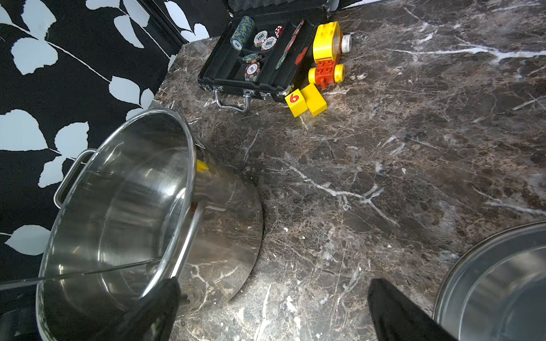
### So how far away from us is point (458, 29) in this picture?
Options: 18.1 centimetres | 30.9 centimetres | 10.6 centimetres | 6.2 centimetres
30.9 centimetres

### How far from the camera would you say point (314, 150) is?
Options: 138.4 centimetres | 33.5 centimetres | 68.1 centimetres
33.5 centimetres

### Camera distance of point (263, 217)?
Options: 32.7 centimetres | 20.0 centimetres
32.7 centimetres

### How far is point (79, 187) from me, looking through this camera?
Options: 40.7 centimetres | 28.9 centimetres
28.9 centimetres

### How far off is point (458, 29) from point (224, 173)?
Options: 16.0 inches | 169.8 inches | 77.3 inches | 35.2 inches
16.0 inches

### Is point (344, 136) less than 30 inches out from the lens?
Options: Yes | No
Yes

